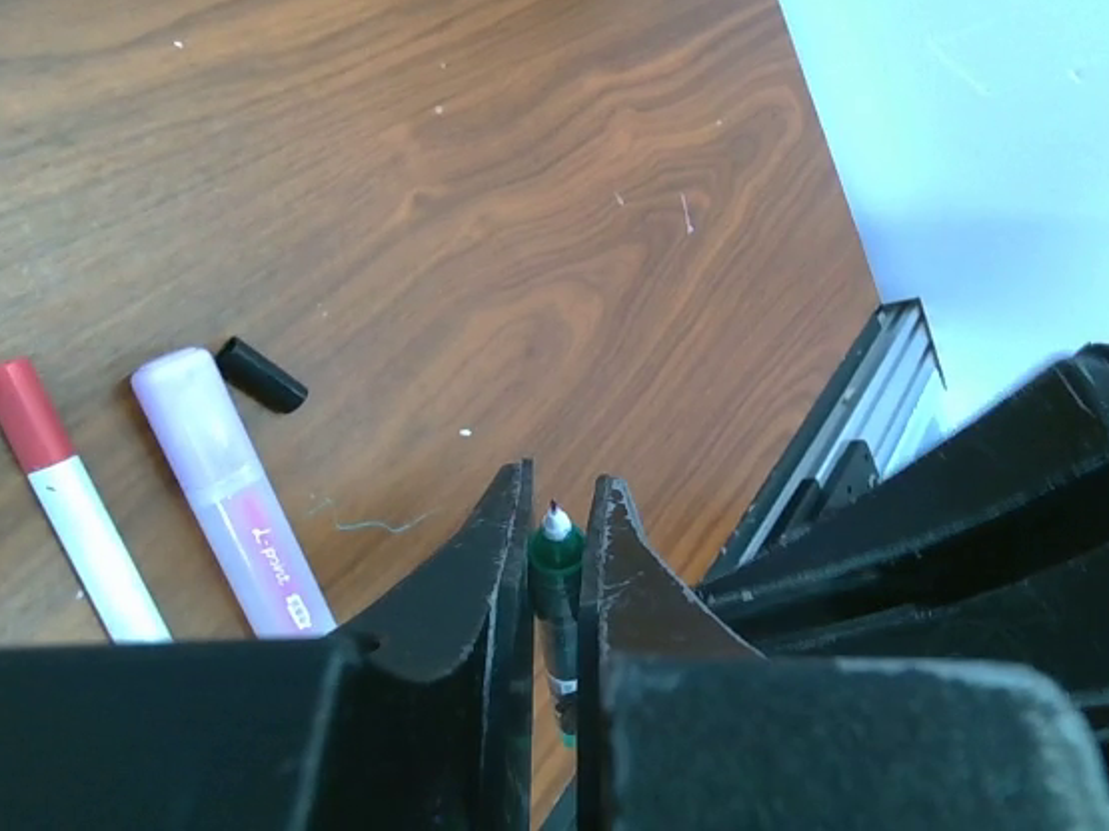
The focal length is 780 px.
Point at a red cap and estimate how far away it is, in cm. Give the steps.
Pixel: (10, 386)
Edges: (0, 364), (50, 464)
Size in the image = sqrt((50 - 0)**2 + (464 - 364)**2) = 112 px
Actual size ~ 2.9 cm
Distance = focal length * actual size / size in the image = 780 * 2.9 / 112 = 20.2 cm
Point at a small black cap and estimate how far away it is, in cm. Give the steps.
Pixel: (246, 370)
Edges: (220, 350), (297, 406)
Size in the image = sqrt((297 - 220)**2 + (406 - 350)**2) = 95 px
Actual size ~ 3.1 cm
Distance = focal length * actual size / size in the image = 780 * 3.1 / 95 = 25.5 cm
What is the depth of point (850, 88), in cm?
66.4
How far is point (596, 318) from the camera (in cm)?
40.0
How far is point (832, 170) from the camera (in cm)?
63.7
